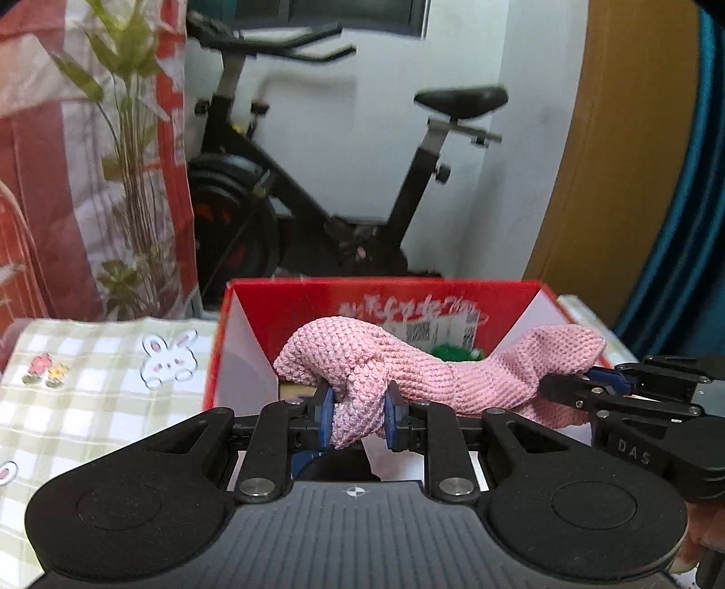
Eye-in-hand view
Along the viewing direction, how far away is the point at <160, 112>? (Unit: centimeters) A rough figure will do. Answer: 58 cm.
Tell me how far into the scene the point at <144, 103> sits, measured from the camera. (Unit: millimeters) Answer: 518 mm.
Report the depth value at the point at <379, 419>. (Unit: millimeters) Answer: 140 mm.
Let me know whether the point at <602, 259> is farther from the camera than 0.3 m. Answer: Yes.
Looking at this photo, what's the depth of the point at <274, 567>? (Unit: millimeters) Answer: 40 mm.
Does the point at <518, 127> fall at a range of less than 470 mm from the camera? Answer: No.
